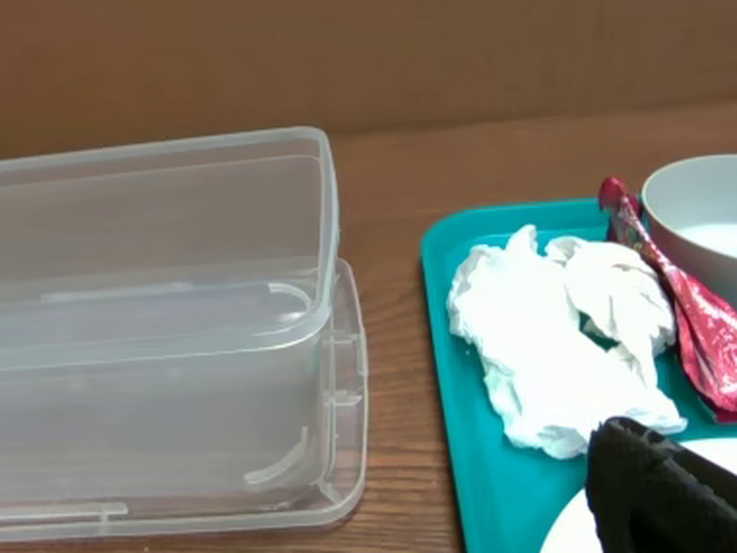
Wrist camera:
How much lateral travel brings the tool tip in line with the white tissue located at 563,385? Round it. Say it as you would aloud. Right: five inches.
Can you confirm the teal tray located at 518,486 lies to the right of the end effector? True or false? True.
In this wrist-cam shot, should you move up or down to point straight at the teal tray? Down.
